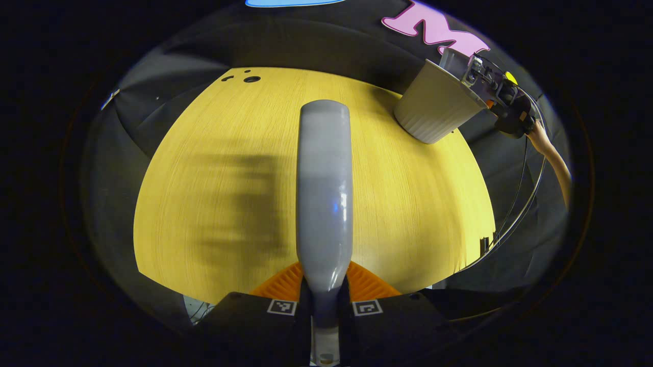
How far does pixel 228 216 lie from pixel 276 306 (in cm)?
18.6

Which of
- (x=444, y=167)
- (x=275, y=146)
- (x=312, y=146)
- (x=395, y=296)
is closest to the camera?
(x=395, y=296)

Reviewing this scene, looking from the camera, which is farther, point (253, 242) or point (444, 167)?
point (444, 167)

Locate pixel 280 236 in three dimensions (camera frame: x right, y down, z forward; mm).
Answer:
(-64, 81, 214)

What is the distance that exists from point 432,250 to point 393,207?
145mm

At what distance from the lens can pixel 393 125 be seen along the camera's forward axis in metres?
0.385

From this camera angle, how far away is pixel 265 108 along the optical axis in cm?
30.7

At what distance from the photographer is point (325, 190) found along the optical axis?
0.111 m

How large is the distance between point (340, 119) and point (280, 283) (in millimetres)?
150

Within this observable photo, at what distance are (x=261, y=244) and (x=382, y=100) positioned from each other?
1.783 ft

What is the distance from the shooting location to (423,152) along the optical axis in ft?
1.221

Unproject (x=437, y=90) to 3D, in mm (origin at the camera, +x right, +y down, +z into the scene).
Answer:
(253, -247, 241)

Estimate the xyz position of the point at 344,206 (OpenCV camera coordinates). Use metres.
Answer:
(0.013, 0.016, 0.112)

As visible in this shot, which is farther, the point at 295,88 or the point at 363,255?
the point at 295,88

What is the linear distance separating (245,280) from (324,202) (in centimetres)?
18.9

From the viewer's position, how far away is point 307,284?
0.102 metres

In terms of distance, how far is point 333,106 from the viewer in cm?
12.2

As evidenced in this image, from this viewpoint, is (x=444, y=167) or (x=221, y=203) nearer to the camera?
(x=221, y=203)

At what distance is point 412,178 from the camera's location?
0.321 meters

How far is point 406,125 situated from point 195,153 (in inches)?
19.61

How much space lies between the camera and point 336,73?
1.414ft

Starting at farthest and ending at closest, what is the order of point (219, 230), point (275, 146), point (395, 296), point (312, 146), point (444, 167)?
point (444, 167) → point (275, 146) → point (219, 230) → point (312, 146) → point (395, 296)

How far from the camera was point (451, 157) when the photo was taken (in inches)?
16.23
